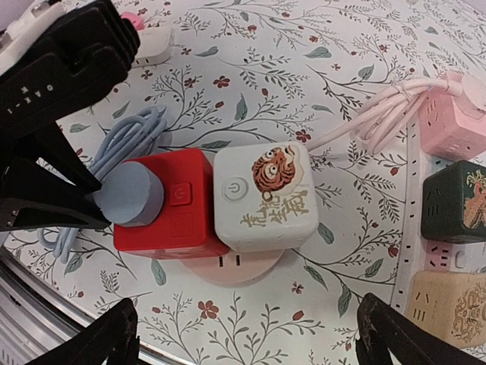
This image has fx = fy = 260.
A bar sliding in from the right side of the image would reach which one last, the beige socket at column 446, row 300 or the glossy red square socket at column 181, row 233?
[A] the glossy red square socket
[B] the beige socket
A
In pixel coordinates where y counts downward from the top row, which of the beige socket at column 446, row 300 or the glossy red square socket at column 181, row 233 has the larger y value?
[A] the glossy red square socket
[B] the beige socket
B
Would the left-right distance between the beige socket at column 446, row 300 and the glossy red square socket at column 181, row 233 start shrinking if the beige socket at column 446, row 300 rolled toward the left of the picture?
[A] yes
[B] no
A
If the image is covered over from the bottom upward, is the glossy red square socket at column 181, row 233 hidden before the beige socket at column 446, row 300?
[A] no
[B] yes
A
